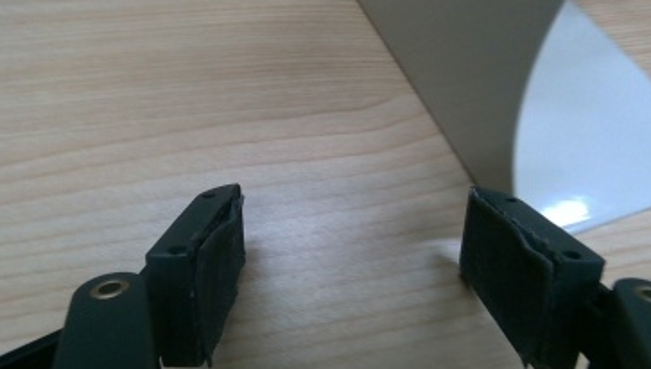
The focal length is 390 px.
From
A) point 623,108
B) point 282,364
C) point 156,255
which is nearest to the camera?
point 156,255

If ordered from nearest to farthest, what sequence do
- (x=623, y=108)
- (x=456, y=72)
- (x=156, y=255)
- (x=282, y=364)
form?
1. (x=156, y=255)
2. (x=282, y=364)
3. (x=456, y=72)
4. (x=623, y=108)

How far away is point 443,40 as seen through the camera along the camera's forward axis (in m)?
0.118

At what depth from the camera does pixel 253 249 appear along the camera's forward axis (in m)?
0.108

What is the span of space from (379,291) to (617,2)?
171 millimetres

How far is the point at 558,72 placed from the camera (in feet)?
0.490

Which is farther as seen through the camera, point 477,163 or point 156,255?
point 477,163

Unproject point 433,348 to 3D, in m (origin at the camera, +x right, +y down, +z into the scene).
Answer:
(0.027, 0.041, 0.097)

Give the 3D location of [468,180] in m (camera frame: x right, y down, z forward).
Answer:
(0.045, -0.001, 0.123)

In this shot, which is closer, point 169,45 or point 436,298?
point 436,298

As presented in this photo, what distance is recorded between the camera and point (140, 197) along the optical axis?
115mm

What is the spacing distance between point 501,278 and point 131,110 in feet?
0.406

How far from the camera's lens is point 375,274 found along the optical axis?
4.18 inches

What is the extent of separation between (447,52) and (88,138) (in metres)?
0.117

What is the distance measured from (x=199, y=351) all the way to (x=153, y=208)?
59 mm

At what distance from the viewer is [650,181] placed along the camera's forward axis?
125 millimetres

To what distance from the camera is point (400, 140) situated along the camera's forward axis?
0.426 feet

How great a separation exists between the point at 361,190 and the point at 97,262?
3.06 inches

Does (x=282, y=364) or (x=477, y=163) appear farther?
(x=477, y=163)

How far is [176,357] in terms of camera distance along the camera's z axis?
67mm

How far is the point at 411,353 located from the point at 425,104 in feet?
0.271

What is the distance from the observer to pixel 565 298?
0.064 m

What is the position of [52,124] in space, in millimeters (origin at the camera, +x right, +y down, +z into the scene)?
(-92, -20, 128)
